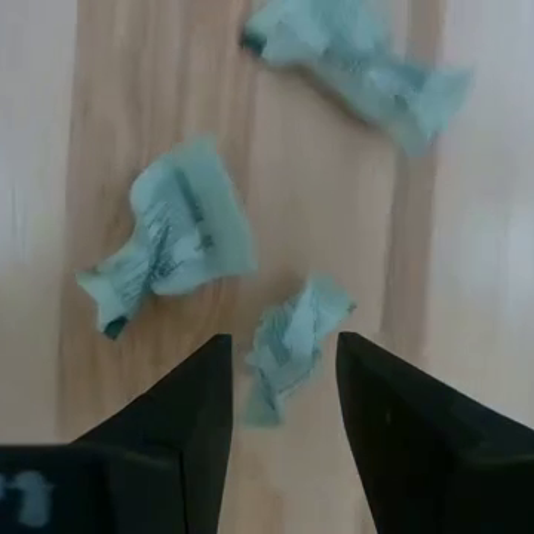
Operator: lateral delta fingertips to the green-white sachet near (189,246)
Reply in plain English.
Robot: Should be 2.4 centimeters to the left.
Operator: State the up/down offset of the green-white sachet near (189,246) from the gripper's pointing line in the end effector's frame. Reply in plain English.
Robot: Move 2.2 centimeters up.
